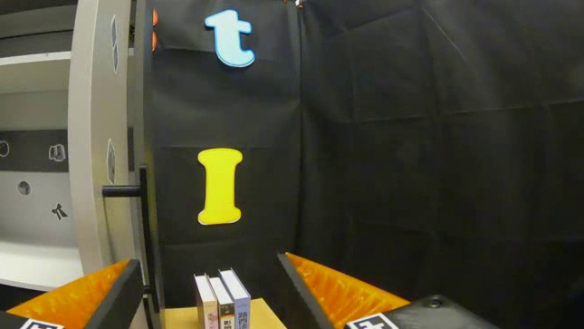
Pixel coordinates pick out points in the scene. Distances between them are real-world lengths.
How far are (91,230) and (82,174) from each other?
0.042 m

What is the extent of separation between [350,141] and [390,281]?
60.3 centimetres

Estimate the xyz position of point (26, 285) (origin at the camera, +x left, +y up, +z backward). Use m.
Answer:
(0.442, -0.282, -0.321)

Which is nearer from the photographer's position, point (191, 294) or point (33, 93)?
point (33, 93)

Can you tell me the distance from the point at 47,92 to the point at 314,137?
1013 millimetres

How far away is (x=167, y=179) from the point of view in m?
0.938

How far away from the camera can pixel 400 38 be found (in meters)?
0.888

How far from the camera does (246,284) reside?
112.2 cm

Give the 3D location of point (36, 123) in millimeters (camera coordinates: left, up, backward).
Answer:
(629, 100, -512)

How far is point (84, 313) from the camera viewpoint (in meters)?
0.077

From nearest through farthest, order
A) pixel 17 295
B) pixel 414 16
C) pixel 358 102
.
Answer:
pixel 17 295, pixel 414 16, pixel 358 102

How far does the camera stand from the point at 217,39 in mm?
1010

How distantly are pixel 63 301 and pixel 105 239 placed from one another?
9.4cm

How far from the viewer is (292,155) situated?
121.4 centimetres

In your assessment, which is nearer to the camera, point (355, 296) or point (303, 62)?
point (355, 296)

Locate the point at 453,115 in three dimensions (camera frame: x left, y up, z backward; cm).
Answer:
(-50.5, 14.1, -78.6)

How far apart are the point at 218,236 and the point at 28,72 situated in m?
0.887

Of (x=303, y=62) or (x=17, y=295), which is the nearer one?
(x=17, y=295)

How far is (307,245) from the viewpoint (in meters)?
1.236

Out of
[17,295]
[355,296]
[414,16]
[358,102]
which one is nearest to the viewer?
[355,296]

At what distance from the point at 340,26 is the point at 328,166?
656 mm

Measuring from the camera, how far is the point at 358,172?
1076 millimetres

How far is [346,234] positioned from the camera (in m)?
1.101
